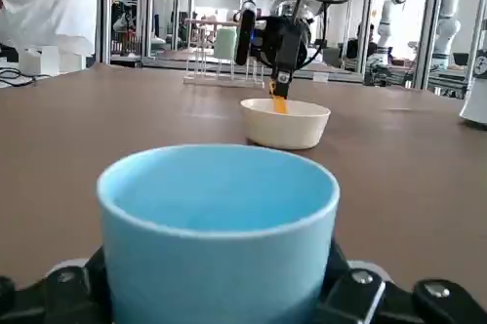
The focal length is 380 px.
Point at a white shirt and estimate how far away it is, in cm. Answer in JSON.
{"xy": [37, 18], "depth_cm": 151.7}
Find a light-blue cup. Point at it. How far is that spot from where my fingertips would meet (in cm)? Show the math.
Where the fingertips would meet: at (226, 231), depth ≈ 15.6 cm
Light-blue cup: at (202, 281), depth ≈ 8.7 cm
Ahead = object depth - fingertip depth = 8.7 - 15.6 = -6.9 cm
Right of the fingertips ≈ -0.2 cm
Down from the fingertips ≈ -1.1 cm
Straight-line distance = √(ahead² + right² + down²) = √((-6.9)² + (-0.2)² + (-1.1)²) = 7.0 cm
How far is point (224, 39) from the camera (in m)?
1.050
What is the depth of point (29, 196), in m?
0.285
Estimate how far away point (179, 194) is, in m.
0.146
